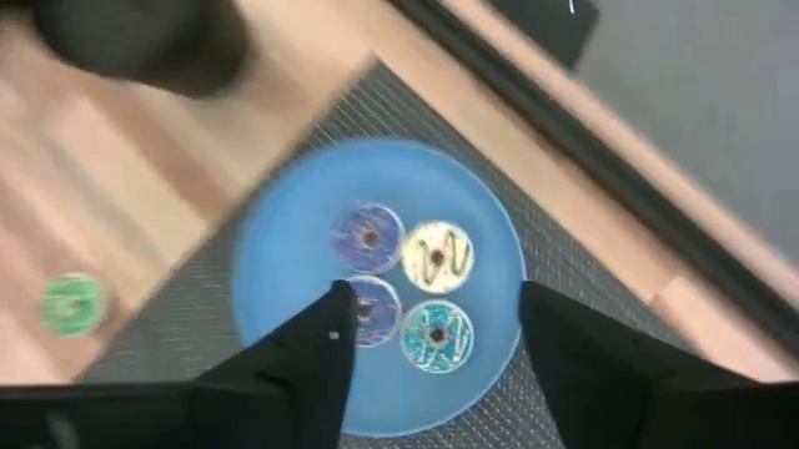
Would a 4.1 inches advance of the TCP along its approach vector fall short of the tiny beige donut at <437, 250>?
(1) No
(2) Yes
(2)
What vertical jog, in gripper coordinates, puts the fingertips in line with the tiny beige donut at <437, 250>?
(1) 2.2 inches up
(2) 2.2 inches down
(2)
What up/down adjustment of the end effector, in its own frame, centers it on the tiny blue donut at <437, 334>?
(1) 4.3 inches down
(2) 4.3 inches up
(1)
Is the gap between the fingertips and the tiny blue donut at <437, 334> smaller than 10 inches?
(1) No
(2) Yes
(2)
